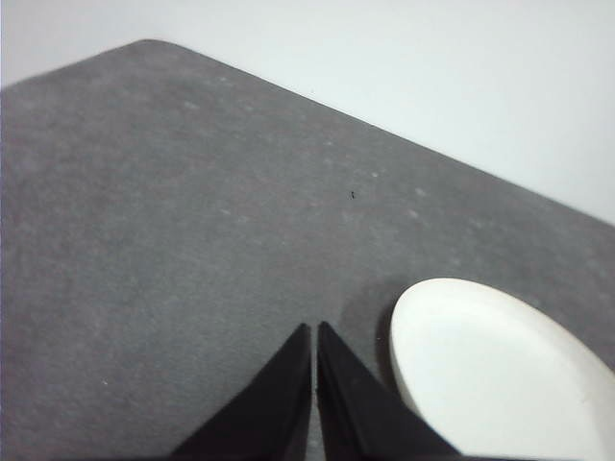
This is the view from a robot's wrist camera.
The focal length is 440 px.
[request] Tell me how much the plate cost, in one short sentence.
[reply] I can't tell what the plate cost from a photo.
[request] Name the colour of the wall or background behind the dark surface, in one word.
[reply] White
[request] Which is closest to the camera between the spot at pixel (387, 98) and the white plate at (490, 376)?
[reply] Should be the white plate at (490, 376).
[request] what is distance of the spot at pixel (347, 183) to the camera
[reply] Somewhere near 499 millimetres.
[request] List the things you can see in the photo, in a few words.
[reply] White plate, dark grey surface, black gripper tips
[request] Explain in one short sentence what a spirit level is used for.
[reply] A spirit level is used to check whether a surface is perfectly horizontal or vertical.
